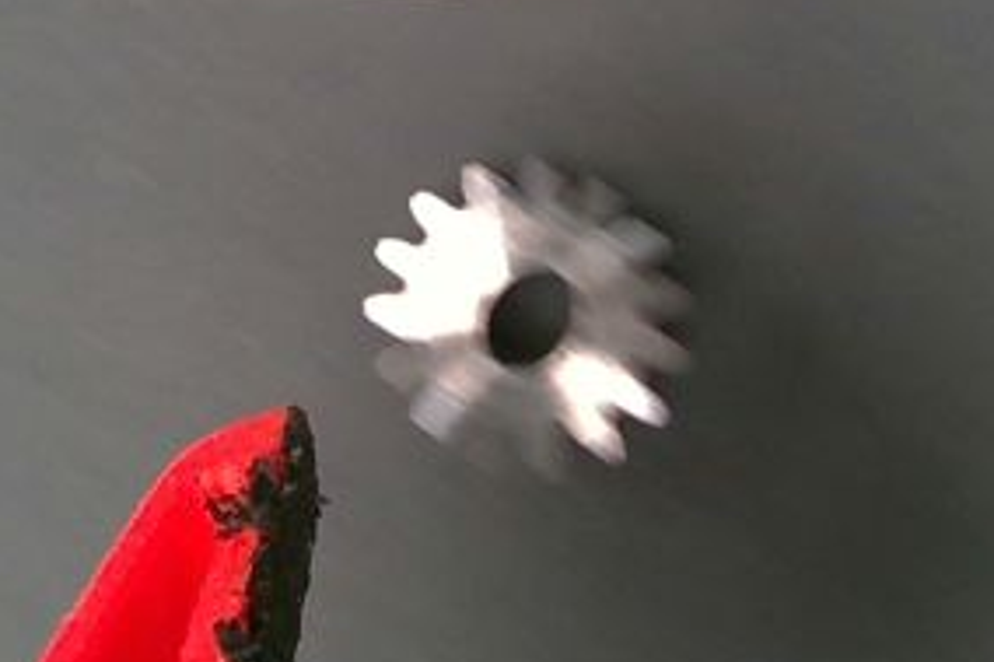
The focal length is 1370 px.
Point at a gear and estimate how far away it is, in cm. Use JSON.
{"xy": [526, 320], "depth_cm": 19.0}
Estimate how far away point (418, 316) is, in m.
0.184
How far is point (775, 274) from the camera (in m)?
0.210
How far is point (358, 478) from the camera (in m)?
0.208
